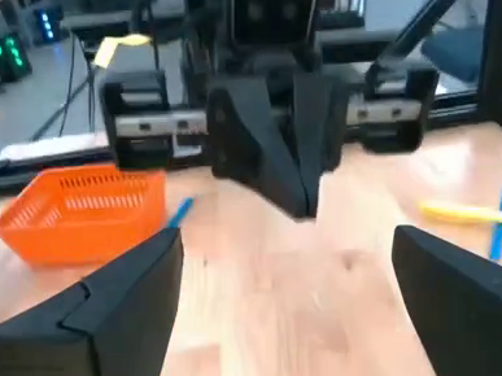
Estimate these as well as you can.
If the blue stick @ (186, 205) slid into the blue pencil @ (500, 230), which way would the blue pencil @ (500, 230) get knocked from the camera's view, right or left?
right
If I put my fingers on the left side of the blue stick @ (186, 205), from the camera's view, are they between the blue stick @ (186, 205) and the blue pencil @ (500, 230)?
no
